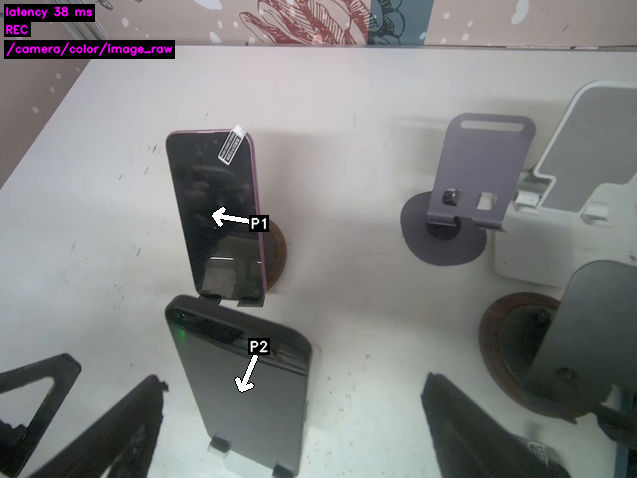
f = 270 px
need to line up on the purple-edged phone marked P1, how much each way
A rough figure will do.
Left by 3 inches; up by 0 inches.
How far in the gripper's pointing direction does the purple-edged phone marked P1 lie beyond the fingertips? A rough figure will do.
Roughly 6 inches.
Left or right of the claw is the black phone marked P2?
Left.
